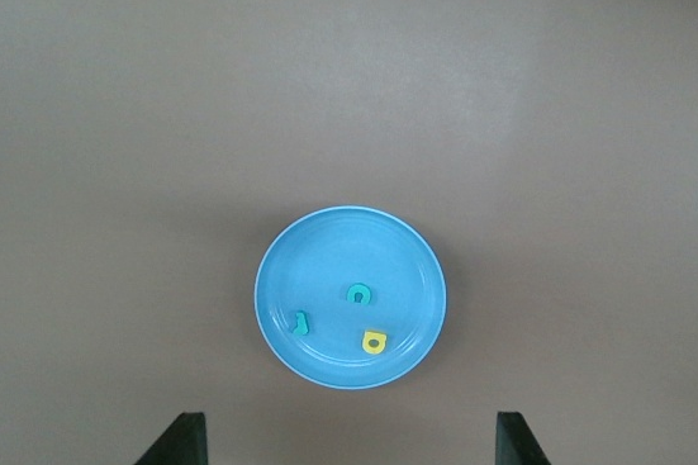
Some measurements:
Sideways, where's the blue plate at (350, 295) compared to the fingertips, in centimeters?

left by 2.6 cm

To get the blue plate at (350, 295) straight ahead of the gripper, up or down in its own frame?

down

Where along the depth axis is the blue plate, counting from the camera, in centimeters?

52.6 cm

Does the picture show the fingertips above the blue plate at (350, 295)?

no

